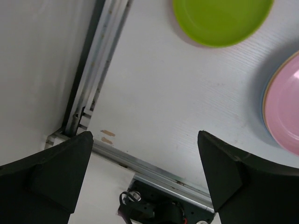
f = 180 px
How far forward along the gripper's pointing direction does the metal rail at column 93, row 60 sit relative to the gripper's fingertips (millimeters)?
251 mm.
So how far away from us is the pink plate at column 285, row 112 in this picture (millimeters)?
331 mm.
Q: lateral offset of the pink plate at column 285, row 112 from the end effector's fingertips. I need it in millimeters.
253 mm to the right.
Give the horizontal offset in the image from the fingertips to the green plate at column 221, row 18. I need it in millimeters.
123 mm to the right.
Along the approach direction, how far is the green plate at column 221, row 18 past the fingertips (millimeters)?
227 mm.
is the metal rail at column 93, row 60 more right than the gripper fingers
Nope.
